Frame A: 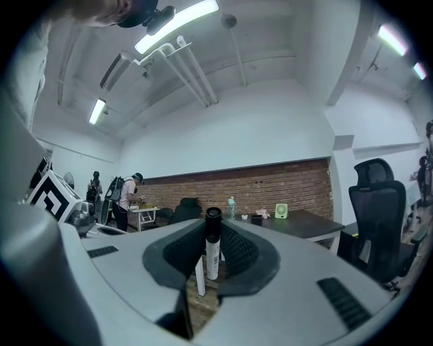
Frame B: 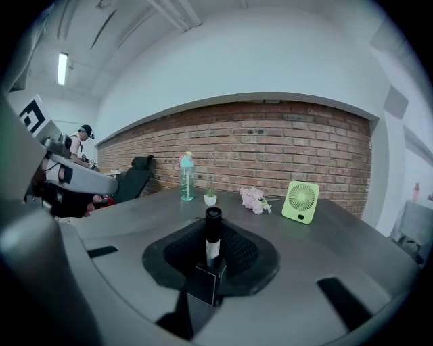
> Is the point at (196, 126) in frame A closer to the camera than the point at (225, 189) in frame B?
no
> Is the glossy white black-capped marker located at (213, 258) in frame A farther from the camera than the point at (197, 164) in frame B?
no
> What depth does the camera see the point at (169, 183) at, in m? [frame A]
2.04 m
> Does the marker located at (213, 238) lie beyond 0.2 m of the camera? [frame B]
no
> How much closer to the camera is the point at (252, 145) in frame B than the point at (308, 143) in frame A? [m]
0.42 m
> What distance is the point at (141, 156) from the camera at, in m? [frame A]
2.48 m
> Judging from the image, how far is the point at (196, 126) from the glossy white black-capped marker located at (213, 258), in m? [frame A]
2.06 m
